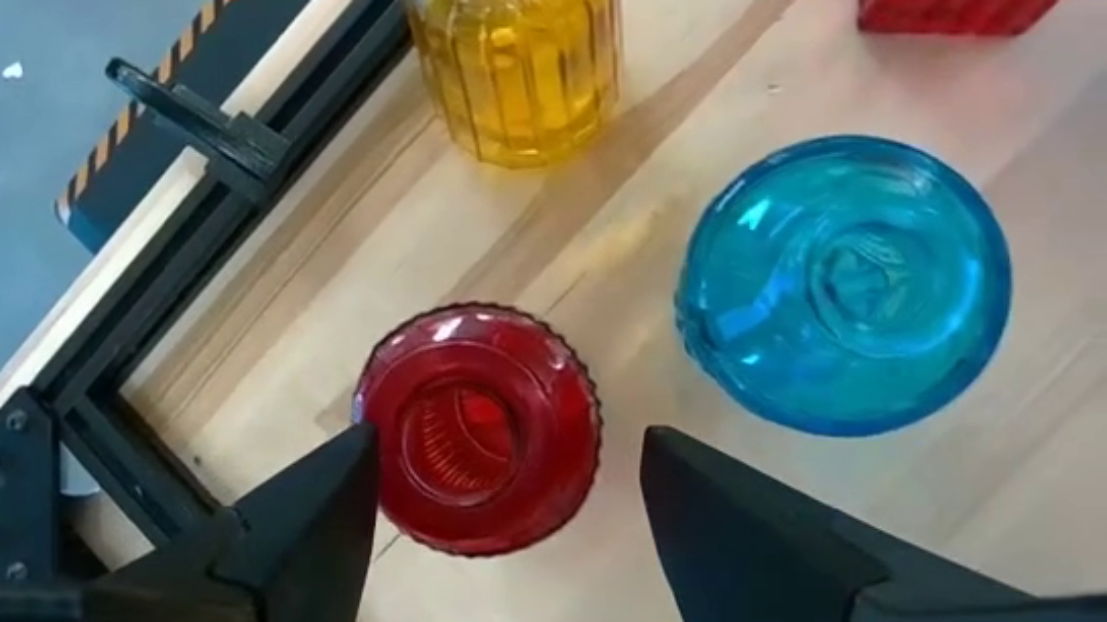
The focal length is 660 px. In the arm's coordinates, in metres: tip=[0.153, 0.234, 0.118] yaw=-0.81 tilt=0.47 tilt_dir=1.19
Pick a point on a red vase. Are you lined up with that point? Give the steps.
Red vase: pixel (478, 427)
Where the gripper would land: (521, 455)
Offset right in the image ≈ -0.006 m
Offset up in the image ≈ 0.005 m
Image right, in the arm's axes = (cos(yaw), sin(yaw)) = (cos(-0.81), sin(-0.81)) = (0.689, -0.724)
Image up, in the arm's axes = (-sin(yaw), cos(yaw)) = (0.724, 0.689)
Move = offset right × image right + offset up × image up = -0.006 × (0.689, -0.724) + 0.005 × (0.724, 0.689) = (-0.001, 0.008) m
Goal = tip + move = (0.153, 0.234) + (-0.001, 0.008) = (0.152, 0.242) m
Length of the move = √((-0.001)² + 0.008²) = 0.008 m
Lined up (within 0.02 m)? 0.008 < 0.02, so yes
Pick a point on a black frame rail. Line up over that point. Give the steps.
Black frame rail: pixel (185, 267)
Where the gripper would land: (521, 455)
Offset right in the image ≈ -0.141 m
Offset up in the image ≈ 0.058 m
Image right, in the arm's axes = (cos(yaw), sin(yaw)) = (cos(-0.81), sin(-0.81)) = (0.689, -0.724)
Image up, in the arm's axes = (-sin(yaw), cos(yaw)) = (0.724, 0.689)
Move = offset right × image right + offset up × image up = -0.141 × (0.689, -0.724) + 0.058 × (0.724, 0.689) = (-0.055, 0.142) m
Goal = tip + move = (0.153, 0.234) + (-0.055, 0.142) = (0.098, 0.376) m
Length of the move = √((-0.055)² + 0.142²) = 0.152 m
Lined up to begin with (within 0.02 m)? 0.152 ≥ 0.02, so no
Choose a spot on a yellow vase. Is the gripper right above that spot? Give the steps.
Yellow vase: pixel (514, 55)
Where the gripper would land: (521, 455)
Offset right in the image ≈ -0.007 m
Offset up in the image ≈ 0.094 m
Image right, in the arm's axes = (cos(yaw), sin(yaw)) = (cos(-0.81), sin(-0.81)) = (0.689, -0.724)
Image up, in the arm's axes = (-sin(yaw), cos(yaw)) = (0.724, 0.689)
Move = offset right × image right + offset up × image up = -0.007 × (0.689, -0.724) + 0.094 × (0.724, 0.689) = (0.063, 0.070) m
Goal = tip + move = (0.153, 0.234) + (0.063, 0.070) = (0.216, 0.304) m
Length of the move = √(0.063² + 0.070²) = 0.094 m
Lined up (within 0.02 m)? 0.094 ≥ 0.02, so no
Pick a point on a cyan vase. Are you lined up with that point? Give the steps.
Cyan vase: pixel (843, 277)
Where the gripper would land: (521, 455)
Offset right in the image ≈ 0.063 m
Offset up in the image ≈ 0.034 m
Image right, in the arm's axes = (cos(yaw), sin(yaw)) = (cos(-0.81), sin(-0.81)) = (0.689, -0.724)
Image up, in the arm's axes = (-sin(yaw), cos(yaw)) = (0.724, 0.689)
Move = offset right × image right + offset up × image up = 0.063 × (0.689, -0.724) + 0.034 × (0.724, 0.689) = (0.068, -0.022) m
Goal = tip + move = (0.153, 0.234) + (0.068, -0.022) = (0.221, 0.212) m
Length of the move = √(0.068² + (-0.022)²) = 0.071 m
Lined up (within 0.02 m)? 0.071 ≥ 0.02, so no
